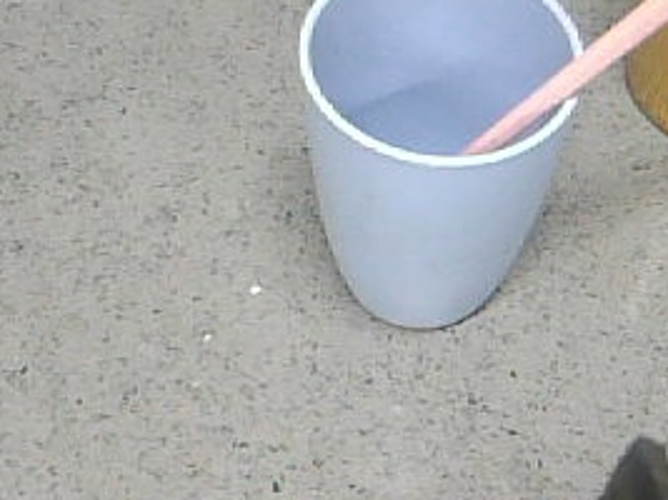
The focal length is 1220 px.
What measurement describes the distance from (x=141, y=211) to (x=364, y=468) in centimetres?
12.6

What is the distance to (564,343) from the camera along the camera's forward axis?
0.41 m

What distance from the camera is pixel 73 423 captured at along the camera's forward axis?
392 millimetres

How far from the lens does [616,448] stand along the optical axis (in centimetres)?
38.5

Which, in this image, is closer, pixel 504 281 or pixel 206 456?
pixel 206 456

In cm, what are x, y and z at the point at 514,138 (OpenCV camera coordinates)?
(5.1, -3.1, 34.3)

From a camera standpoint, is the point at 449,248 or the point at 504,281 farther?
the point at 504,281

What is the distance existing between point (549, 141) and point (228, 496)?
14.8 centimetres

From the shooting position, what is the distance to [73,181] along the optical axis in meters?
0.45

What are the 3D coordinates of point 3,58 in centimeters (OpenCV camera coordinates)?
(-12.3, -7.1, 48.1)

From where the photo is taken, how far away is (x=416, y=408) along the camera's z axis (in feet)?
1.29

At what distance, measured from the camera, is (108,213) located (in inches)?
17.30

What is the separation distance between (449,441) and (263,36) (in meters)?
0.19

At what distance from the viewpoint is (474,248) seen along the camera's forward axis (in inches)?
14.02

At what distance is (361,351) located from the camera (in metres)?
0.41

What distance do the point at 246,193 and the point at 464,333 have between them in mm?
95

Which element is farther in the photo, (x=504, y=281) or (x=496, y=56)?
(x=504, y=281)
